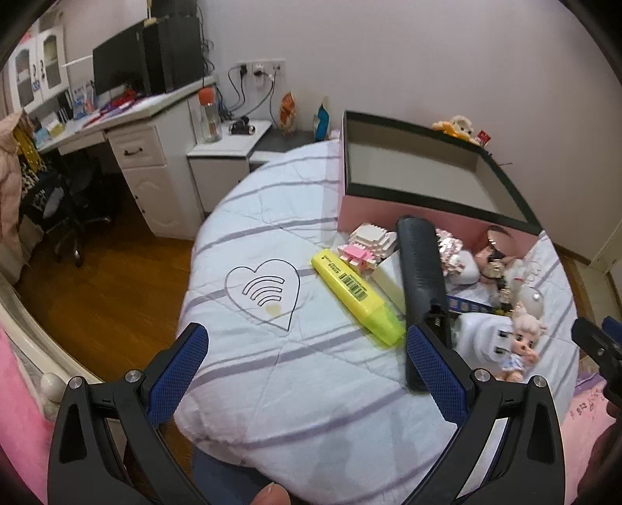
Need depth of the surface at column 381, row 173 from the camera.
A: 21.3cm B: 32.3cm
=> B
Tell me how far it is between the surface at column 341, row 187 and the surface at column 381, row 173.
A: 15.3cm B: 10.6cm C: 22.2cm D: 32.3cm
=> B
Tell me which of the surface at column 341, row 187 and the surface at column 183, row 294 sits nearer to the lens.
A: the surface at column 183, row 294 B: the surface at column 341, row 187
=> B
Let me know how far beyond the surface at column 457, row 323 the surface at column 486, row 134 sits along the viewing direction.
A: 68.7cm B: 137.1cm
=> A
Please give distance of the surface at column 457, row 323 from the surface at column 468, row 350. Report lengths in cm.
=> 2.8cm
